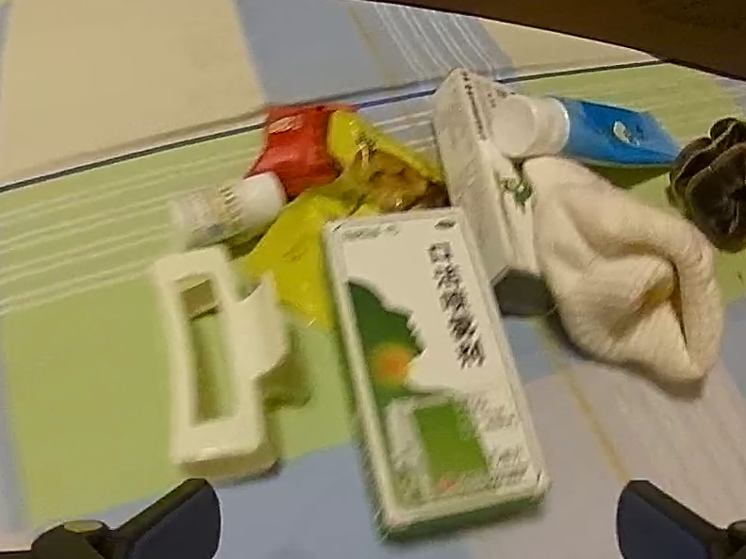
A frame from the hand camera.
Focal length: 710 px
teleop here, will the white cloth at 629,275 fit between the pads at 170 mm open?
yep
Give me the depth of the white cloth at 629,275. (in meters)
0.26 m.
